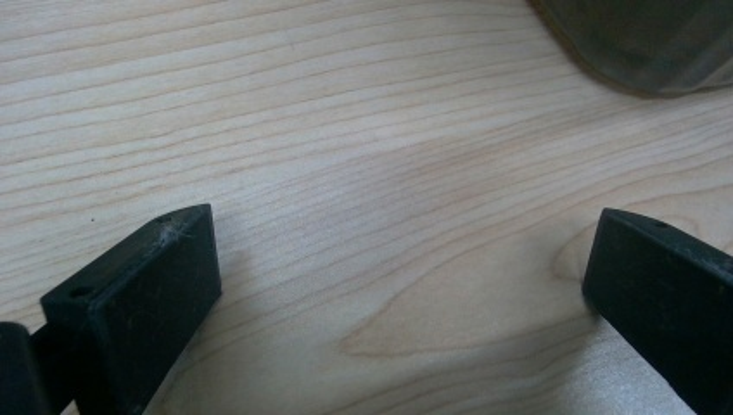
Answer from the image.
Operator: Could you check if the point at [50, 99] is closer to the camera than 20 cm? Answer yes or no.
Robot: Yes.
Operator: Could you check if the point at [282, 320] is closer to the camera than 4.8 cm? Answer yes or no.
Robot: No.
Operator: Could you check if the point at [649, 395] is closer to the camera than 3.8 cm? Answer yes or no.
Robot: No.
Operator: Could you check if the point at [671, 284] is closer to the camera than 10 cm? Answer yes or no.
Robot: Yes.
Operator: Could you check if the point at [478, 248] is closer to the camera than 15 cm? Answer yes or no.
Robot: Yes.
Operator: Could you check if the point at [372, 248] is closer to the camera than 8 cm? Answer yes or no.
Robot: No.
